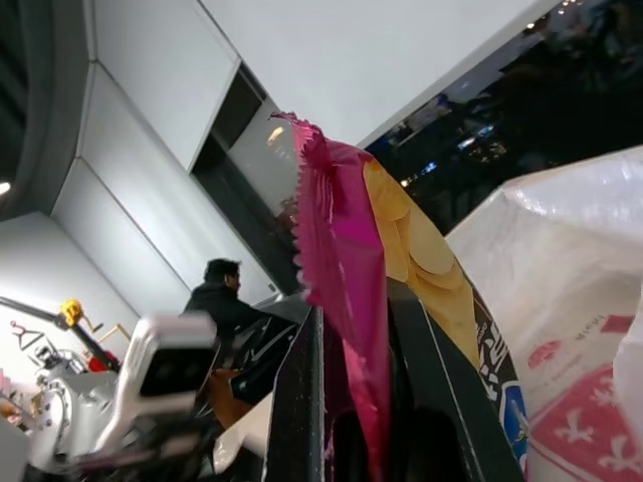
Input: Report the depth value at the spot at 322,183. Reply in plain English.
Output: It's about 81 mm away.
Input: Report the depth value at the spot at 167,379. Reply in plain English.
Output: It's about 216 mm away.
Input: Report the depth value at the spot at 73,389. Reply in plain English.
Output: It's about 248 mm away.
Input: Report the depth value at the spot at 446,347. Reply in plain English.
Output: It's about 70 mm away.
